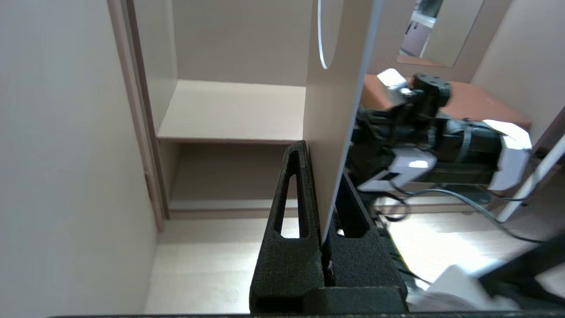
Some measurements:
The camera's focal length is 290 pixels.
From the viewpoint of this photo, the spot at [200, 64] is 1.27 m away.
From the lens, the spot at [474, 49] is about 1.43 m away.
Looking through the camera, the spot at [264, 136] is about 1.04 m away.
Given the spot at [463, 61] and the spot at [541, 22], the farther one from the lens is the spot at [463, 61].
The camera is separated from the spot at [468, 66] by 1.48 m.
